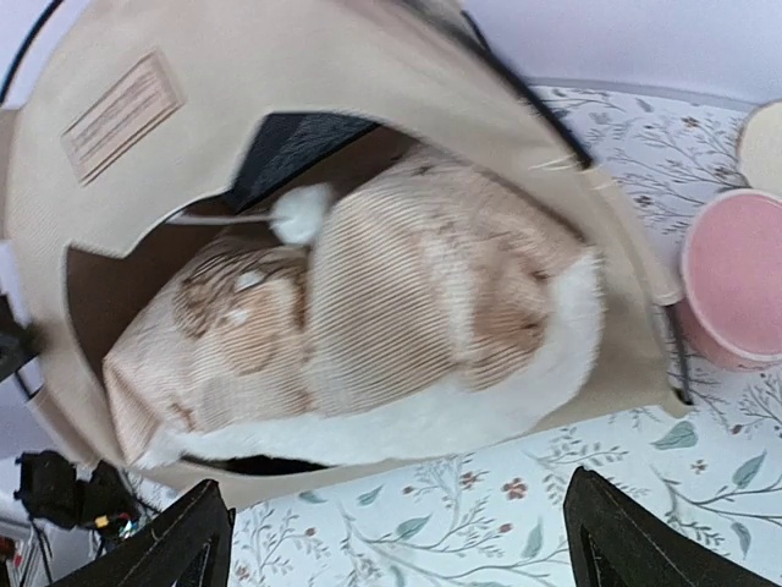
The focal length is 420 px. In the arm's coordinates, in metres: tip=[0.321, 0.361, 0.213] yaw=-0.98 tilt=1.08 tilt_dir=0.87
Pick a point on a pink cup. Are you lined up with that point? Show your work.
Pink cup: pixel (731, 287)
Going straight down, the gripper lands at: (537, 511)
Gap right in the picture: about 0.163 m
Gap up in the picture: about 0.106 m
Picture right, in the arm's axes = (cos(yaw), sin(yaw)) = (cos(-0.98), sin(-0.98)) = (0.557, -0.830)
Picture up, in the arm's axes = (-sin(yaw), cos(yaw)) = (0.830, 0.557)
Move = gap right * picture right + gap up * picture up = 0.163 * (0.557, -0.830) + 0.106 * (0.830, 0.557) = (0.179, -0.076) m
New position = tip + move = (0.321, 0.361) + (0.179, -0.076) = (0.500, 0.285) m
Distance to move = sqrt(0.179^2 + (-0.076)^2) = 0.194 m
Lined up (within 0.02 m)? 0.194 >= 0.02, so no
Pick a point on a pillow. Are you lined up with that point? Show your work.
Pillow: pixel (403, 306)
Going straight down, the gripper lands at: (537, 511)
Gap right in the picture: about -0.009 m
Gap up in the picture: about 0.072 m
Picture right, in the arm's axes = (cos(yaw), sin(yaw)) = (cos(-0.98), sin(-0.98)) = (0.557, -0.830)
Picture up, in the arm's axes = (-sin(yaw), cos(yaw)) = (0.830, 0.557)
Move = gap right * picture right + gap up * picture up = -0.009 * (0.557, -0.830) + 0.072 * (0.830, 0.557) = (0.055, 0.048) m
New position = tip + move = (0.321, 0.361) + (0.055, 0.048) = (0.376, 0.409) m
Distance to move = sqrt(0.055^2 + 0.048^2) = 0.073 m
Lined up (within 0.02 m)? 0.073 >= 0.02, so no
